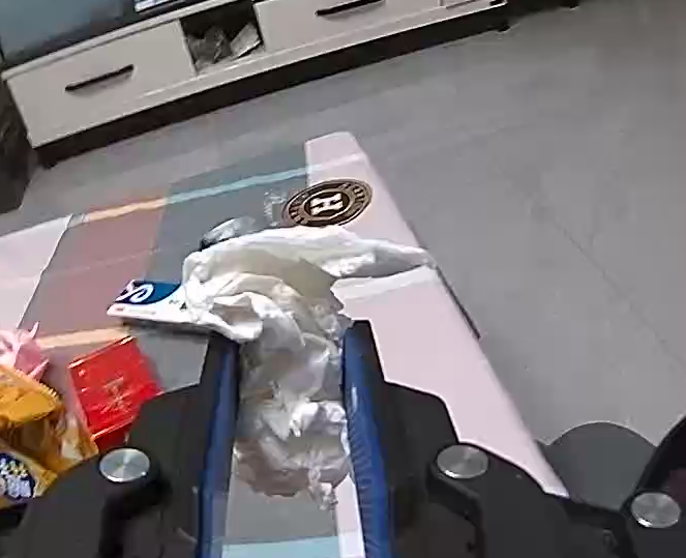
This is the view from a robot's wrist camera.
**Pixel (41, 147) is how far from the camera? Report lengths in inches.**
It's about 76.0 in away.

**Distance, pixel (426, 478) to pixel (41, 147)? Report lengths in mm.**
Just about 2158 mm.

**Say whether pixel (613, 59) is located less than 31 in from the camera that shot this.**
No.

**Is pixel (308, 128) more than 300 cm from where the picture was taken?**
No.

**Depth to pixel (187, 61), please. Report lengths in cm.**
186.3 cm or so.

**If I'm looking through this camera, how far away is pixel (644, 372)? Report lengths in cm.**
I'd say 83.8 cm.

